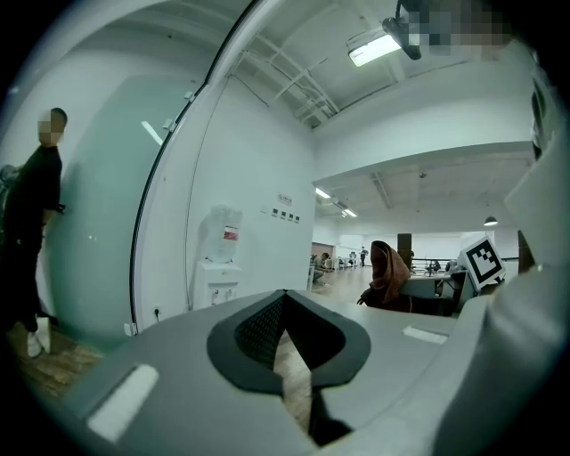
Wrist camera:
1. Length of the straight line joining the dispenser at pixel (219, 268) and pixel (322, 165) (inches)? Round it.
78
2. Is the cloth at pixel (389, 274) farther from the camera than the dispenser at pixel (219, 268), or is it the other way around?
dispenser
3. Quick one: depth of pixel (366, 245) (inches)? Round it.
197
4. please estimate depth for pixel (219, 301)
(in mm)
871
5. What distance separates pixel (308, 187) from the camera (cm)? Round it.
197
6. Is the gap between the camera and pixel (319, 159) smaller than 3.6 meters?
yes
